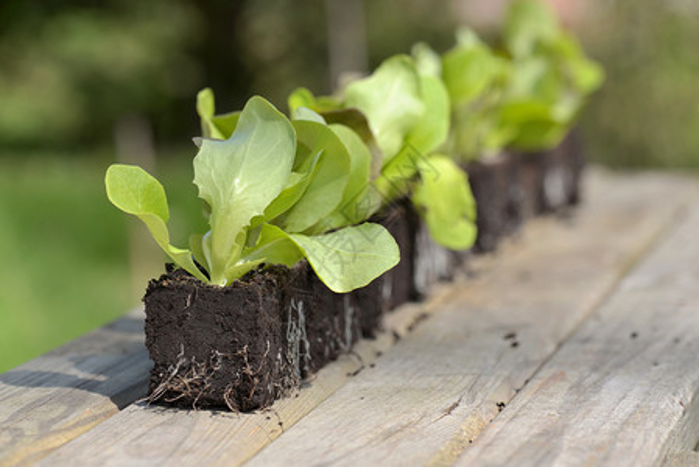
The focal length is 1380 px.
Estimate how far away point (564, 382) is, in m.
0.43
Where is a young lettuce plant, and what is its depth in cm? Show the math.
Pixel: (249, 206)
Edges: (112, 165), (396, 256)
Size in pixels = √((396 - 112)² + (256 - 165)²) = 298 px
Real size ≈ 8.9 cm
Depth = focal length × real size / size in pixels = 1380 × 8.9 / 298 = 41.2 cm
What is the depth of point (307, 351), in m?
0.44
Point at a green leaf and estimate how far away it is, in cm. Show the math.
Pixel: (243, 179)
Edges: (212, 280), (268, 103)
Size in pixels = √((268 - 212)² + (280 - 103)²) = 186 px
Real size ≈ 5.6 cm
Depth = focal length × real size / size in pixels = 1380 × 5.6 / 186 = 41.5 cm
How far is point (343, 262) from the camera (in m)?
0.41
